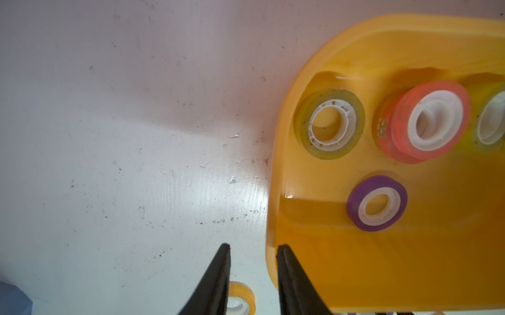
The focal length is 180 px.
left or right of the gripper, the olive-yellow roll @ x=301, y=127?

My answer: right.

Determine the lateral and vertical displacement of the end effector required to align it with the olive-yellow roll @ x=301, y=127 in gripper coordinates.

To center the olive-yellow roll @ x=301, y=127 on the tool axis, the gripper moves 0.037 m to the right and 0.045 m up.

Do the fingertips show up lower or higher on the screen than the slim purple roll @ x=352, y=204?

The fingertips are lower in the picture.

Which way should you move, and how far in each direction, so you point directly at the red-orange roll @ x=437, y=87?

Roughly 0.129 m to the right and 0.072 m up.

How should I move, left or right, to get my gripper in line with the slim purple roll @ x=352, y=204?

For the slim purple roll @ x=352, y=204, it's right.

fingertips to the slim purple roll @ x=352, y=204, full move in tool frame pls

The TCP reaches the slim purple roll @ x=352, y=204 after a tool-frame translation of 0.094 m to the right, 0.026 m down and 0.066 m forward.

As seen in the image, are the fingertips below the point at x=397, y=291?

No.

